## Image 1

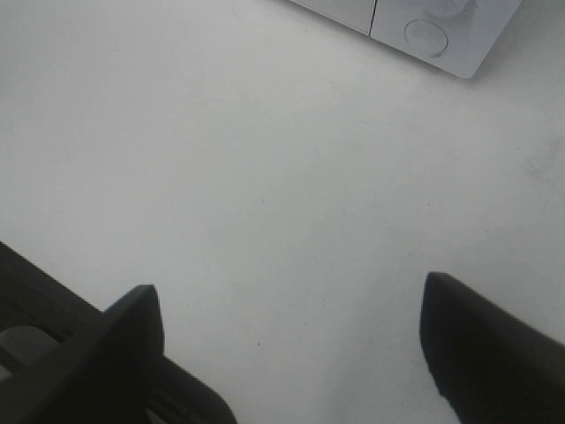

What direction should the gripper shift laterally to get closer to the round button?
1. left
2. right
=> 2. right
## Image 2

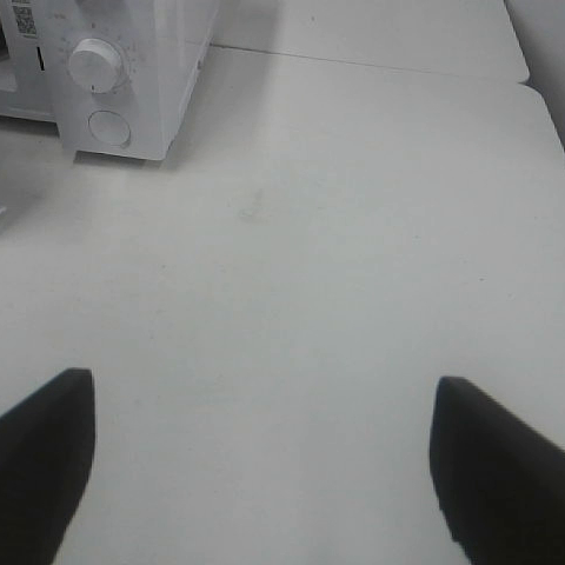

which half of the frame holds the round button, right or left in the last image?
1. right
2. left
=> 2. left
